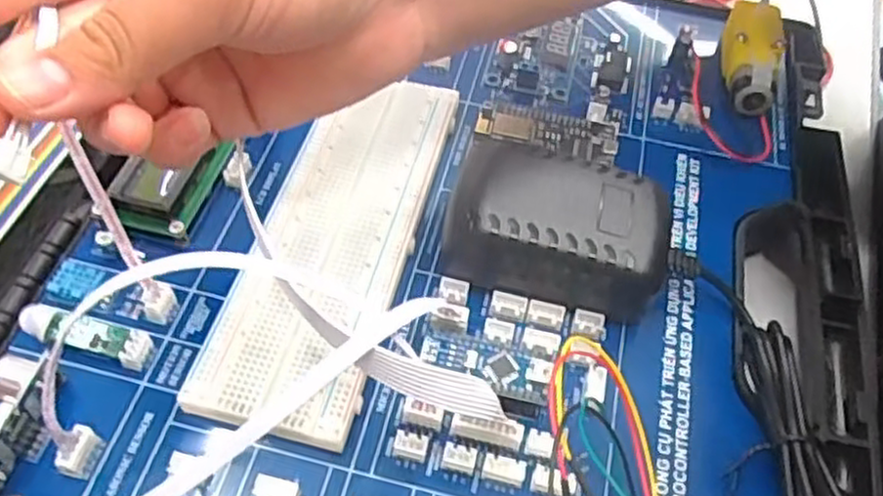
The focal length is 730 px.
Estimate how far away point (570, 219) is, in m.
0.245
